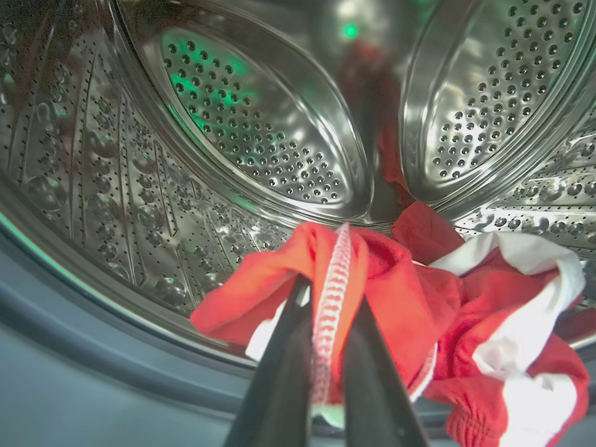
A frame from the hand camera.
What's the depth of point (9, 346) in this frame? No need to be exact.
14 centimetres

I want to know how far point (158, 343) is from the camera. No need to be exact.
20 centimetres

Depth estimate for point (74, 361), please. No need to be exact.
16 centimetres

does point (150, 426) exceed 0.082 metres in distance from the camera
yes

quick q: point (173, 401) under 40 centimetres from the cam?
yes

